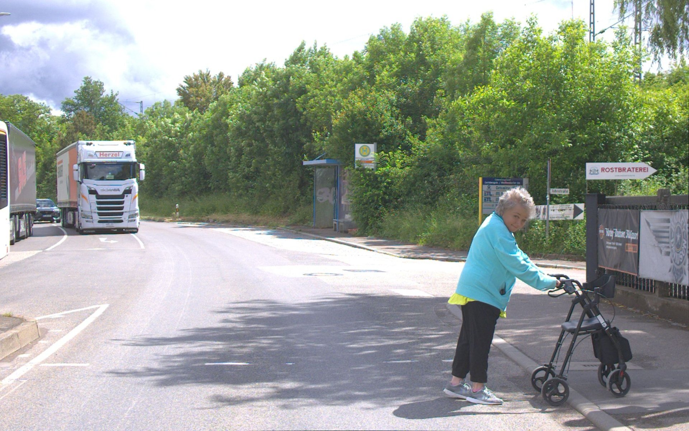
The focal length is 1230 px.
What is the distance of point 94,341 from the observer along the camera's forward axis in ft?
41.6

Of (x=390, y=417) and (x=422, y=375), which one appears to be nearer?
(x=390, y=417)

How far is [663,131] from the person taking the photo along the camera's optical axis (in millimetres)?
39310

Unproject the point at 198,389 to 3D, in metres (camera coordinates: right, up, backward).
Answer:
(-1.11, -1.37, -9.50)

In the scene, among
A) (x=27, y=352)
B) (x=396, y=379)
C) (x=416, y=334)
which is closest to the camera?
(x=396, y=379)

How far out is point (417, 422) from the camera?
8.31 meters

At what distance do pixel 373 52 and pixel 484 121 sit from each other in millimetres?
10254

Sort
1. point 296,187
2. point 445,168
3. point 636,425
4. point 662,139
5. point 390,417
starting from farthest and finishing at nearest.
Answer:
point 296,187, point 445,168, point 662,139, point 390,417, point 636,425

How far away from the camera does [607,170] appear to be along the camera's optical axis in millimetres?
33442

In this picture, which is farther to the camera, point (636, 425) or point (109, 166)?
point (109, 166)

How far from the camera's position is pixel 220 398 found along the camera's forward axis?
919 centimetres

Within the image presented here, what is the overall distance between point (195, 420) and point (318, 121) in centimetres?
4873

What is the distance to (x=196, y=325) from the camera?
14294 mm

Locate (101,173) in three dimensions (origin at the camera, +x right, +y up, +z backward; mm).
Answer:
(-10145, 1584, -51898)

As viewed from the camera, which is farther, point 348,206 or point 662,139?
point 348,206

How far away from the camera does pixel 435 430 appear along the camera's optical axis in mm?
7936

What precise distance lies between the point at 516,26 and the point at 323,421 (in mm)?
34131

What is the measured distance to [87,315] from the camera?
50.5ft

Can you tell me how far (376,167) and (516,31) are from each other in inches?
308

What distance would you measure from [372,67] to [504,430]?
42.5 m

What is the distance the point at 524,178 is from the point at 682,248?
881 inches

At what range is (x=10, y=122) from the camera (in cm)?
2410

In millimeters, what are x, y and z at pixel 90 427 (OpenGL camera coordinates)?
(-1648, -1405, -8057)
